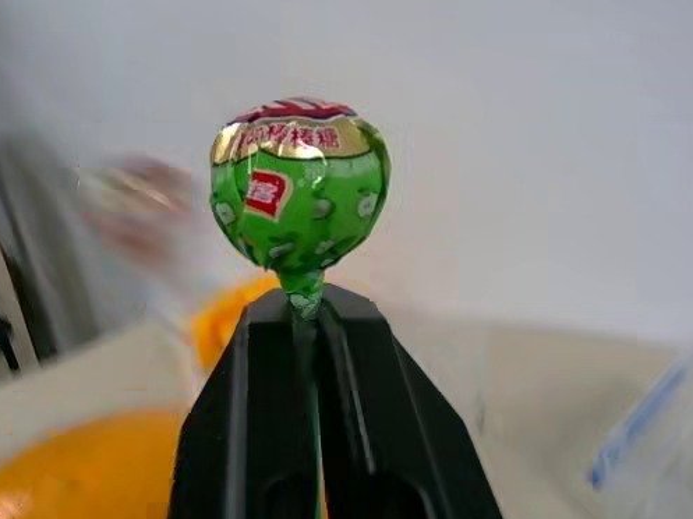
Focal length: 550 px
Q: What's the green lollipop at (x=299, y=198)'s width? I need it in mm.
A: Somewhere near 29 mm.
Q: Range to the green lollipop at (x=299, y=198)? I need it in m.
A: Roughly 0.078 m from the viewpoint.
